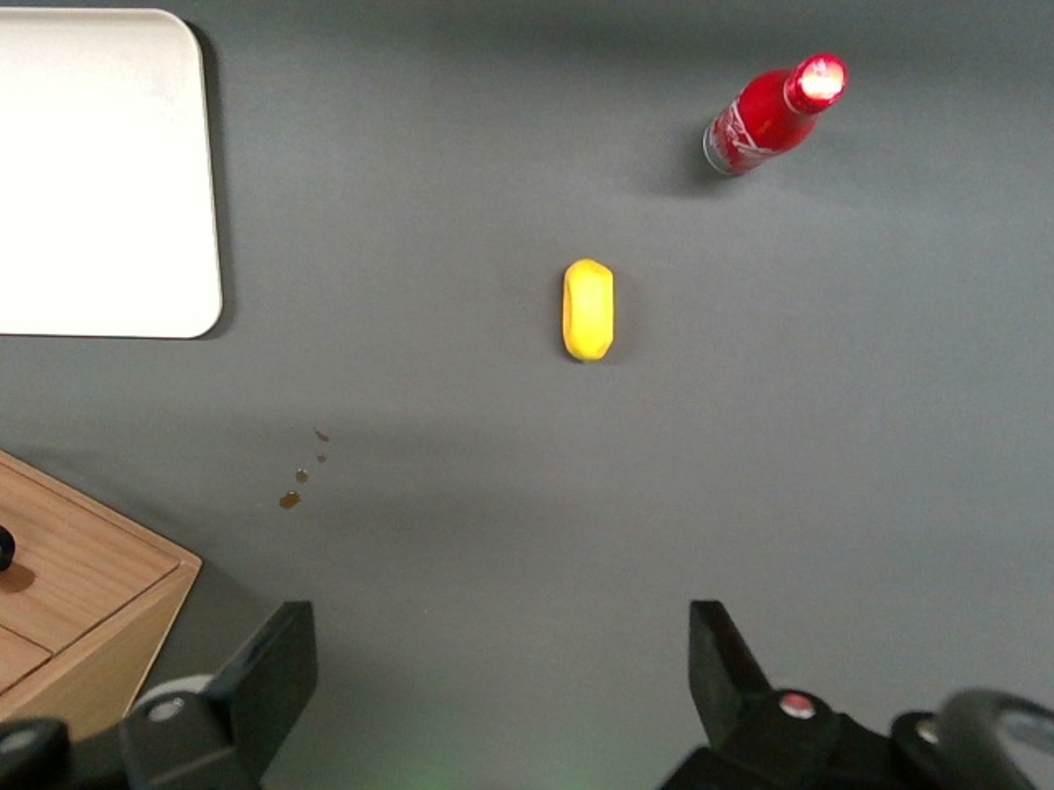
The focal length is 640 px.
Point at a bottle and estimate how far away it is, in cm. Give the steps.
Position in the image: (778, 107)
Edge pixels: (748, 84), (803, 139)
Size in the image = sqrt((803 - 748)^2 + (139 - 84)^2) = 78 px
Real size ≈ 5.0 cm
Distance = focal length * real size / size in the image = 640 * 5.0 / 78 = 41.0 cm
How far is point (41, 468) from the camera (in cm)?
60.1
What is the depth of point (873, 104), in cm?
50.7
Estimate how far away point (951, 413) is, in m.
0.56
